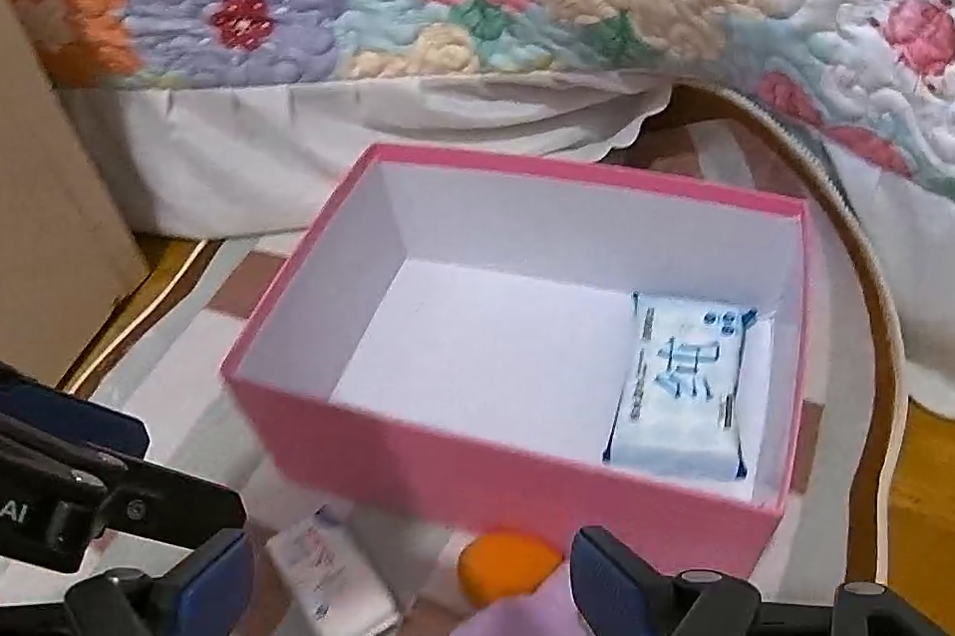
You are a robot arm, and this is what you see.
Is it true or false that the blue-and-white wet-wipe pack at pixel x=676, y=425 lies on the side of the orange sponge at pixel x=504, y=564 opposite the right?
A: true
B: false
B: false
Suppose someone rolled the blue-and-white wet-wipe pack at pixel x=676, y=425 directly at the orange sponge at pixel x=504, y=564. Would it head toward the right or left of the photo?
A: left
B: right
A: left
